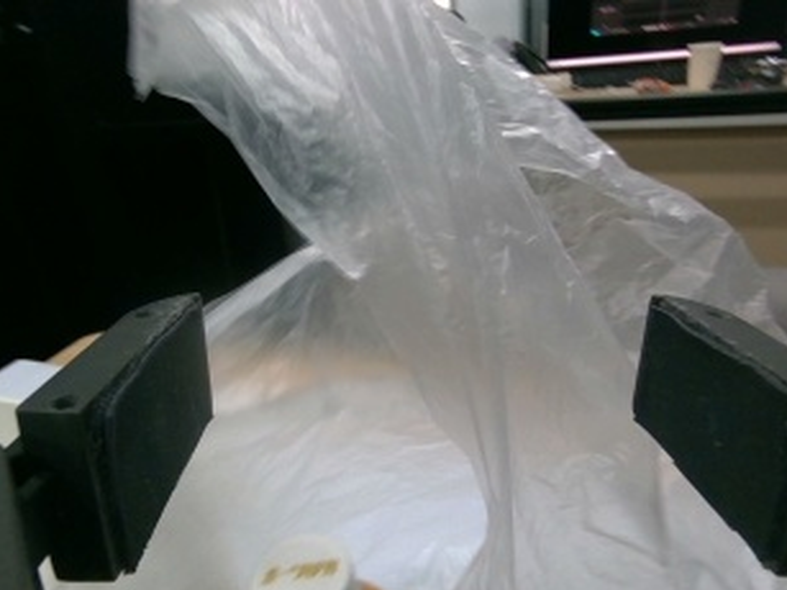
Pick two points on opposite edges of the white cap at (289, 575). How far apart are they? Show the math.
Physical size ≈ 2.8 cm
Edge pixels: (255, 575), (352, 575)
Size in the image = 352 - 255 = 97 px
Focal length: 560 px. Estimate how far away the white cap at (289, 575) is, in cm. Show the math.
Depth = focal length * physical size / size in the image = 560 * 2.8 / 97 = 16.2 cm
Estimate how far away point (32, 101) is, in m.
1.277
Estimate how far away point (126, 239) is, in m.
1.481
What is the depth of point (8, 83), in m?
1.242
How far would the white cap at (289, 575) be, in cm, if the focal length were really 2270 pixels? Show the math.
Depth = focal length * physical size / size in the image = 2270 * 2.8 / 97 = 65.5 cm
